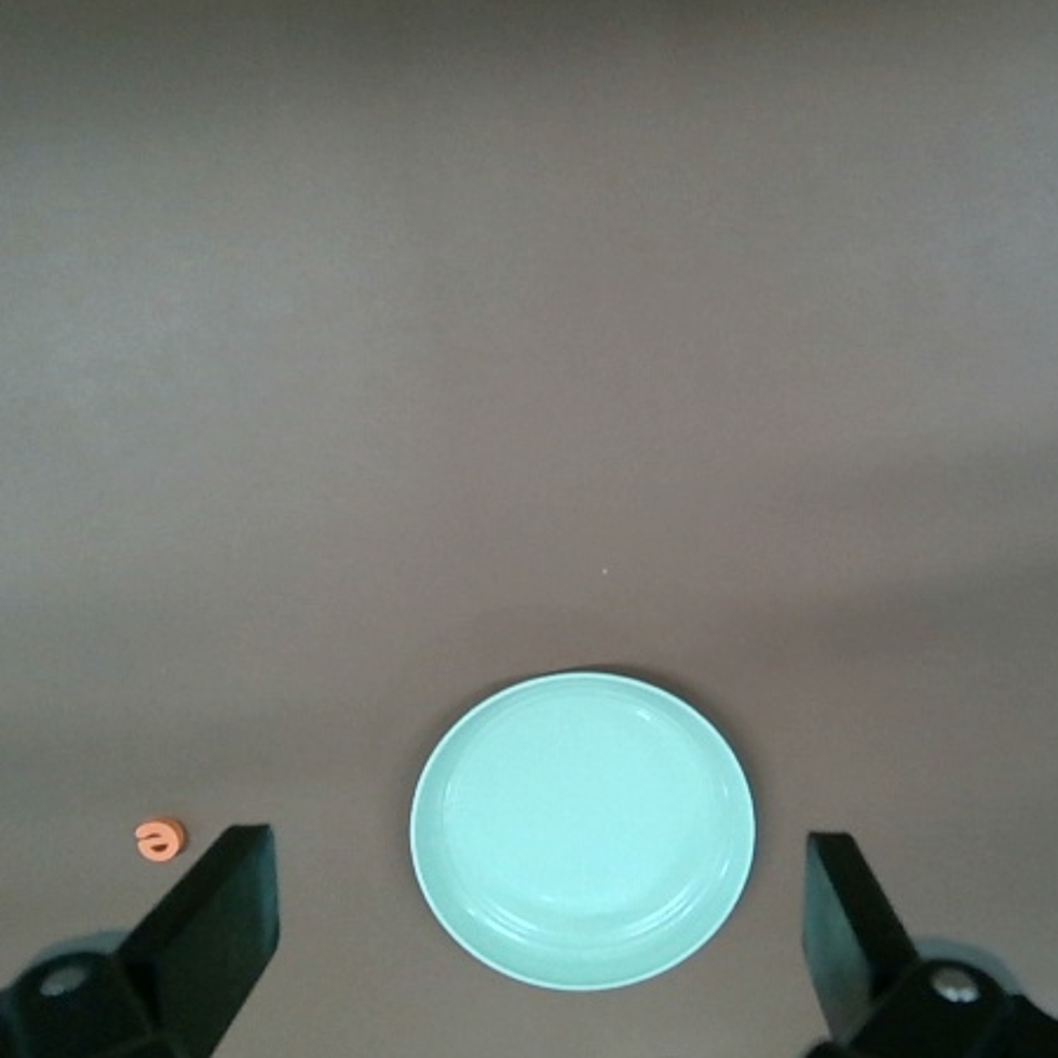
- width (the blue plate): 19.8 cm
